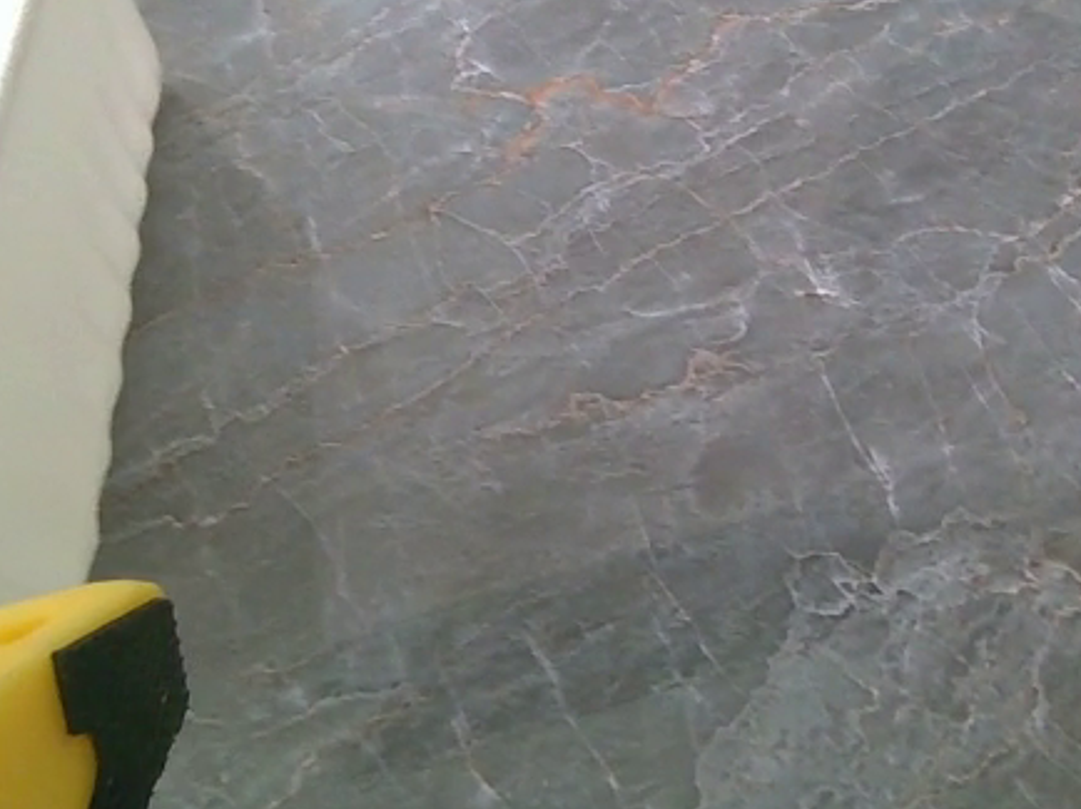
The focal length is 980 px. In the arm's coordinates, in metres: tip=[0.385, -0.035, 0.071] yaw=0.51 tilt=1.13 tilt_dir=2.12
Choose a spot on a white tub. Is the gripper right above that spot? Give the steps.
White tub: at (3, 222)
Spot straight below the gripper: (701, 763)
Gap right in the picture ≈ -0.097 m
Gap up in the picture ≈ 0.062 m
Picture right, in the arm's axes = (cos(yaw), sin(yaw)) = (cos(0.51), sin(0.51)) = (0.873, 0.488)
Picture up, in the arm's axes = (-sin(yaw), cos(yaw)) = (-0.488, 0.873)
Move = gap right × picture right + gap up × picture up = -0.097 × (0.873, 0.488) + 0.062 × (-0.488, 0.873) = (-0.115, 0.007) m
Goal = tip + move = (0.385, -0.035) + (-0.115, 0.007) = (0.270, -0.028) m
Length of the move = √((-0.115)² + 0.007²) = 0.115 m
Lined up (within 0.02 m)? 0.115 ≥ 0.02, so no
